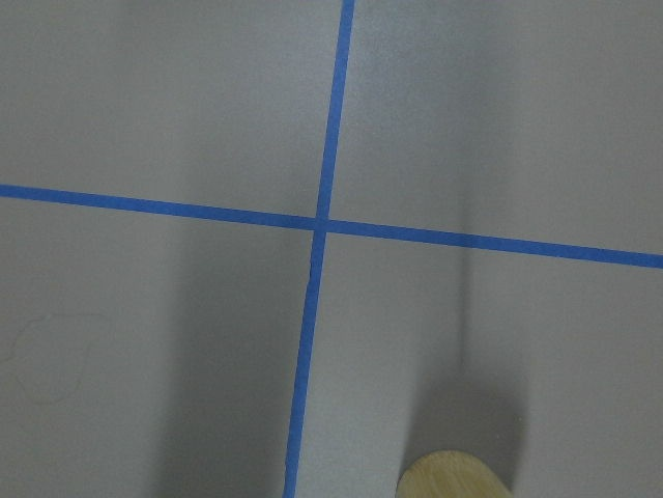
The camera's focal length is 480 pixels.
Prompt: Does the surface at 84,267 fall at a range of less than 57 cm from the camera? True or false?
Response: true

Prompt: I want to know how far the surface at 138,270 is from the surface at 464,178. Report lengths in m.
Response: approx 0.266 m

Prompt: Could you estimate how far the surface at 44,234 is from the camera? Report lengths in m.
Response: The depth is 0.383 m.

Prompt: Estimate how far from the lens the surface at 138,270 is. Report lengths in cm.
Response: The depth is 37.7 cm.

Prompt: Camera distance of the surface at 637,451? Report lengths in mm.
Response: The depth is 350 mm.

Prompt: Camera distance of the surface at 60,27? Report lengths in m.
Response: The surface at 60,27 sits about 0.399 m away.

